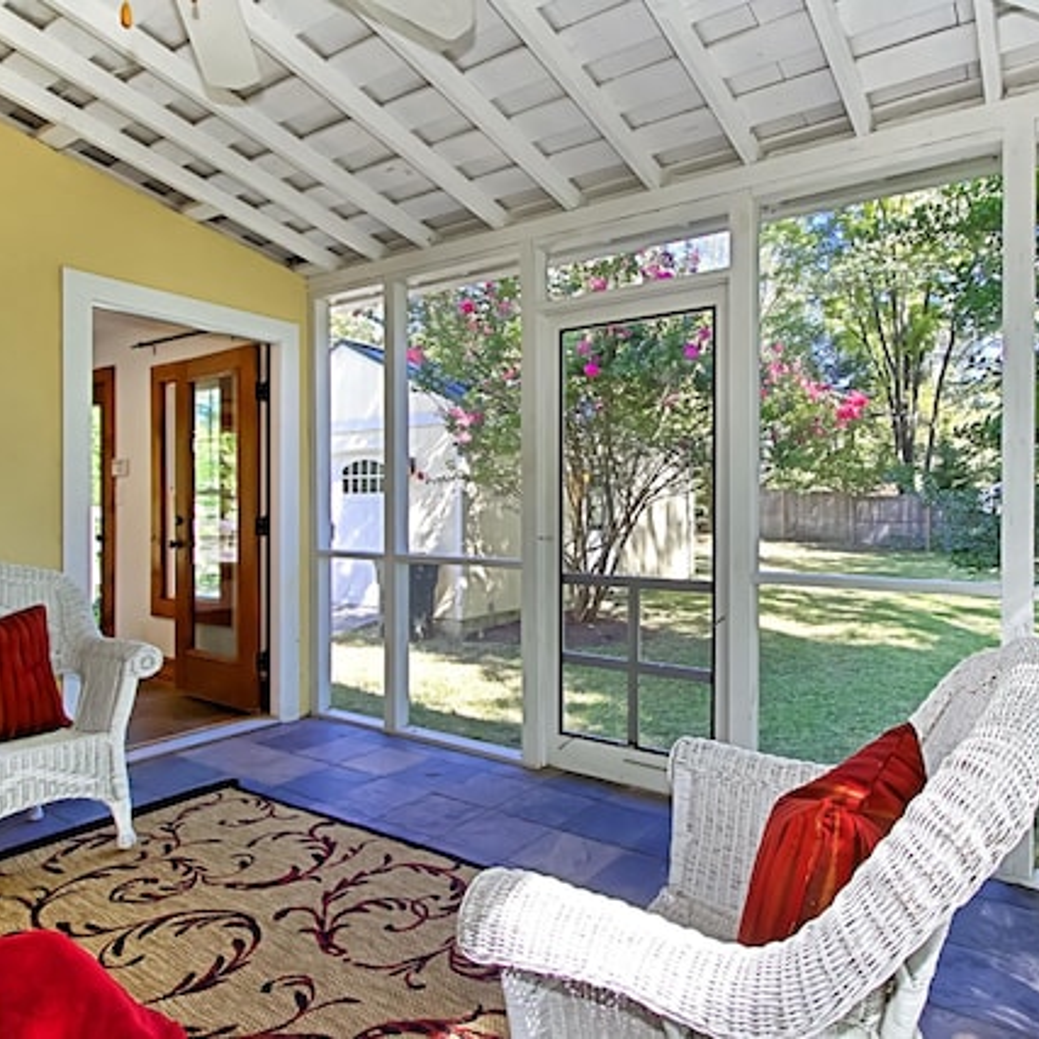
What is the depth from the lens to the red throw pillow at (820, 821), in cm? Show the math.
Opposite edges: (912, 726), (737, 940)
True size across the view ≈ 39.1 cm
Size in pixels = √((912 - 737)² + (940 - 726)²) = 276 px
Focal length ≈ 790 px
Distance = focal length · true size / size in pixels = 790 · 39.1 / 276 = 111.9 cm
